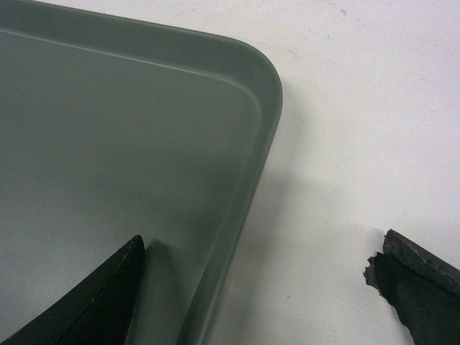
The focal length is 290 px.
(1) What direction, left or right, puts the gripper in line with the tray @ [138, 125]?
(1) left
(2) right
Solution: (1)
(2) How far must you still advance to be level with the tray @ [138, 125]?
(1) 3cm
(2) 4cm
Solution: (2)
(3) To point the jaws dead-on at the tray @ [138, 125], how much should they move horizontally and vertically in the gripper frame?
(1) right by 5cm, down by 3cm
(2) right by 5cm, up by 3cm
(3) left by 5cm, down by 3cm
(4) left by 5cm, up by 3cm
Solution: (4)
